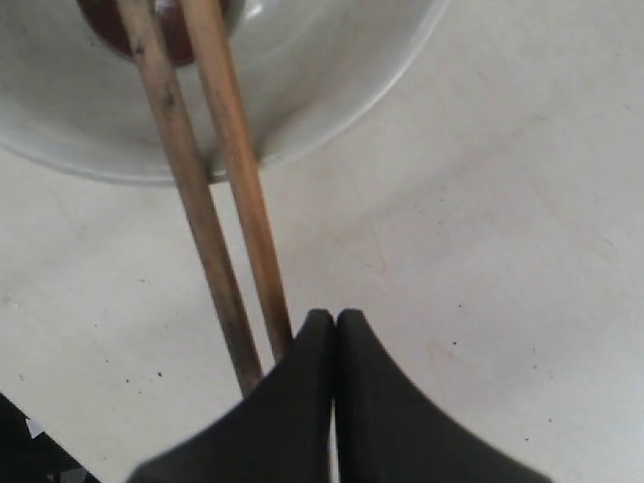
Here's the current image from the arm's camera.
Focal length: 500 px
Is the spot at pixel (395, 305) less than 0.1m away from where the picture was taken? No
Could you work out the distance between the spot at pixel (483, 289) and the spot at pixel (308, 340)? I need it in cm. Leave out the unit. 10
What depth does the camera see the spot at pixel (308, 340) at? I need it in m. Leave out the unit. 0.10
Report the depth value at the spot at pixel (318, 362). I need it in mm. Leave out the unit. 90
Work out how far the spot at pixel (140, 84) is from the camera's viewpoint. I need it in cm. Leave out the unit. 13
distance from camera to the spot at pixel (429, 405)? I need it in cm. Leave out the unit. 8
